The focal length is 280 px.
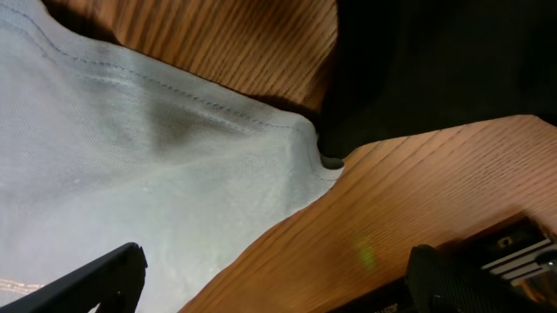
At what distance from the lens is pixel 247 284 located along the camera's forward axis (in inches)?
10.48

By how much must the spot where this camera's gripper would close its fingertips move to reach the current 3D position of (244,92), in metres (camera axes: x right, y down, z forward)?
(-0.014, -0.064, 0.034)

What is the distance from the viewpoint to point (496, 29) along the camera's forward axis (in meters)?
0.111

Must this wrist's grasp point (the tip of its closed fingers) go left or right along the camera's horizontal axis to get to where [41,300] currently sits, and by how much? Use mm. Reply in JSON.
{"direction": "left", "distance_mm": 48}

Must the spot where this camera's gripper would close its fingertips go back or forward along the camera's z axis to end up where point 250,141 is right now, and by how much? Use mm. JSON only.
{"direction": "forward", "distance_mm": 50}

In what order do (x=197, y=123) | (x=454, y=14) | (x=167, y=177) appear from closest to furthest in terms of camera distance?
1. (x=454, y=14)
2. (x=197, y=123)
3. (x=167, y=177)

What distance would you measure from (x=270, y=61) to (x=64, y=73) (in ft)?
0.284

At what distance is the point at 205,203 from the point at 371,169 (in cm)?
10.5

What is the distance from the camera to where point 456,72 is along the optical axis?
0.124m

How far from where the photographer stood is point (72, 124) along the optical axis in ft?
0.442

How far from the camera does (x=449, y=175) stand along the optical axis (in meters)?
0.175

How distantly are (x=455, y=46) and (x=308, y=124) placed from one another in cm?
7.0

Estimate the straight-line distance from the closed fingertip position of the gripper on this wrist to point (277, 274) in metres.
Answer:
0.176

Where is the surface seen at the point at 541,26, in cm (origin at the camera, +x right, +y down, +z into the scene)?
(10.4, -5.0, 11.0)

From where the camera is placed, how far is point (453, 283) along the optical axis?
72 millimetres

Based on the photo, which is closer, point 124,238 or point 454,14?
point 454,14

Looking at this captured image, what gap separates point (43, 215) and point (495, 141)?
27.9 cm

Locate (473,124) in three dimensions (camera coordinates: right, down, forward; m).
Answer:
(0.105, -0.016, 0.149)

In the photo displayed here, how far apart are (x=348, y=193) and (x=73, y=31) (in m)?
0.162

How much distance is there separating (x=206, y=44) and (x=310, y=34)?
0.042 m

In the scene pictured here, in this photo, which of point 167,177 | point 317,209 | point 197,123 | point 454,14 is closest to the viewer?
point 454,14

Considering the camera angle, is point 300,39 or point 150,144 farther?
point 150,144

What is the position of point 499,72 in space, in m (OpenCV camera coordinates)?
(0.099, -0.037, 0.124)

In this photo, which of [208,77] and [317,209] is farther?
[317,209]

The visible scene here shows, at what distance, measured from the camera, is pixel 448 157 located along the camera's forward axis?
0.540 feet

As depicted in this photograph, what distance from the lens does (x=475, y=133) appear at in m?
0.153

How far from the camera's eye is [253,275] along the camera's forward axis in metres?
0.254
